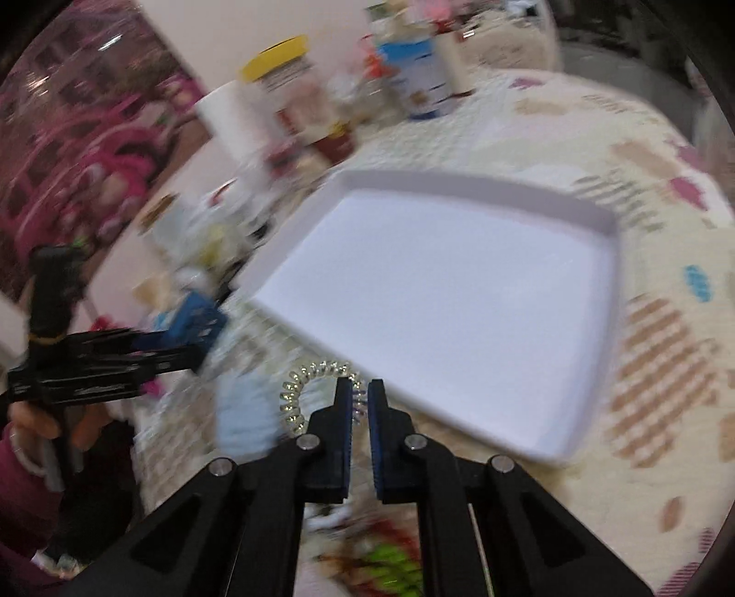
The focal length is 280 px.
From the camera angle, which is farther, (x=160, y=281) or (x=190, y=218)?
(x=190, y=218)

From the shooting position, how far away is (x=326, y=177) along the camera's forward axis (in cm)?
42.1

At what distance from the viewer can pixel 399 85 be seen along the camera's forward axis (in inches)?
15.48

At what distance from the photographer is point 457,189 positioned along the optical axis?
0.855 feet

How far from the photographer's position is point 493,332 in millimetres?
179

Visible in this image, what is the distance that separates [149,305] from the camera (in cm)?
34.7

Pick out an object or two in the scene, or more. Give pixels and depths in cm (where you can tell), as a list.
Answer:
- clear-gold spiral hair tie (299, 391)
- light blue fluffy scrunchie (244, 418): 18.3 cm

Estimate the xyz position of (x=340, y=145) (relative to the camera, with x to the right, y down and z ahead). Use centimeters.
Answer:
(-2.4, -30.1, 43.7)

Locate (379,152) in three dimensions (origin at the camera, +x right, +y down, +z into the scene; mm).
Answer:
(42, -270, 414)

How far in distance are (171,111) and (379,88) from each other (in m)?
0.40

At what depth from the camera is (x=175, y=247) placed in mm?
349

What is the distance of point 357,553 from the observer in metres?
0.13

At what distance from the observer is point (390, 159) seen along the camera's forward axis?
382 mm

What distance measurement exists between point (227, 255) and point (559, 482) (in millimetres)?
449

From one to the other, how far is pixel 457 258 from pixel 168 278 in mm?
338

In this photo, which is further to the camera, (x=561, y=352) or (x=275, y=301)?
(x=275, y=301)

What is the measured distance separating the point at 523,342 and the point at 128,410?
52.1 cm

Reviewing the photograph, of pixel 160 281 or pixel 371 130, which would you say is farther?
pixel 371 130
